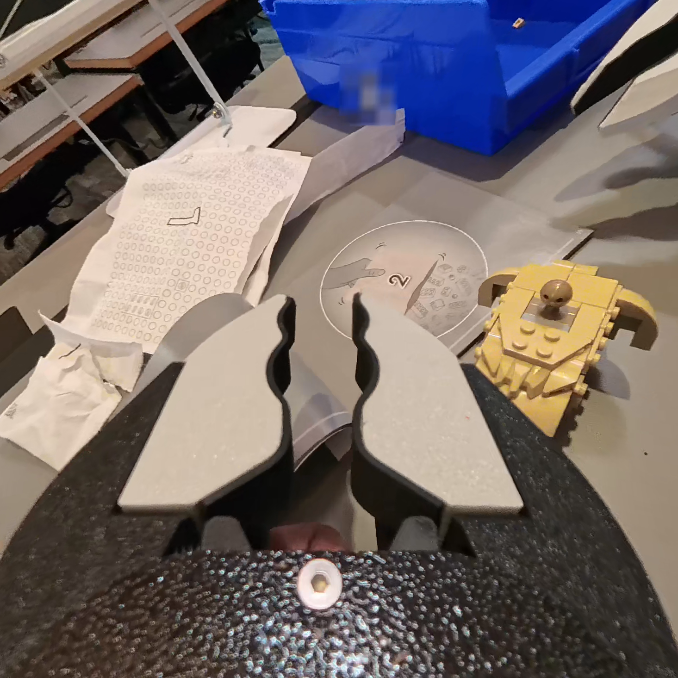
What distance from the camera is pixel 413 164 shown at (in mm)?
312

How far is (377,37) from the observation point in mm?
277

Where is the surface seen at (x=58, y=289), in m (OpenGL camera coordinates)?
(-0.296, 0.053, -0.381)

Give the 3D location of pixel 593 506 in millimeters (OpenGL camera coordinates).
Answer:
(42, -28, -65)

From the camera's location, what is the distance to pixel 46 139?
1191 millimetres

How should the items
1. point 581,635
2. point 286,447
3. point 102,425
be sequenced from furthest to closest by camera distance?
point 102,425, point 286,447, point 581,635

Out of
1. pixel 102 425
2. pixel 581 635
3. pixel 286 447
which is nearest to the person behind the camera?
pixel 581 635

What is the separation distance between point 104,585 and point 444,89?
323 mm

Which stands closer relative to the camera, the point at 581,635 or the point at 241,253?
the point at 581,635

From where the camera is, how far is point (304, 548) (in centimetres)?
17.0

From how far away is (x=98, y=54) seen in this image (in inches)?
57.00

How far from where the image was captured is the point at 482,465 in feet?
0.231

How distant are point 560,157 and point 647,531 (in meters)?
0.236

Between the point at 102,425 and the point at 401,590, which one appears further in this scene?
the point at 102,425

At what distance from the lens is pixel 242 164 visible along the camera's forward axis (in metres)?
0.326

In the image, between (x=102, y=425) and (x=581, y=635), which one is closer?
(x=581, y=635)

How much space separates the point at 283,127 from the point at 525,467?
0.444 metres

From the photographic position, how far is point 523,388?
137 millimetres

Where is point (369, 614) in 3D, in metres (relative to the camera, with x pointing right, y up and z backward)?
(0.004, -0.034, -0.047)

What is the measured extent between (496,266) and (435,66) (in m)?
0.152

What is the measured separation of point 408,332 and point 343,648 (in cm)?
7.5

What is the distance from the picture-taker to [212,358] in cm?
9.3

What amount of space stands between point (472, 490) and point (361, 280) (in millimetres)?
200
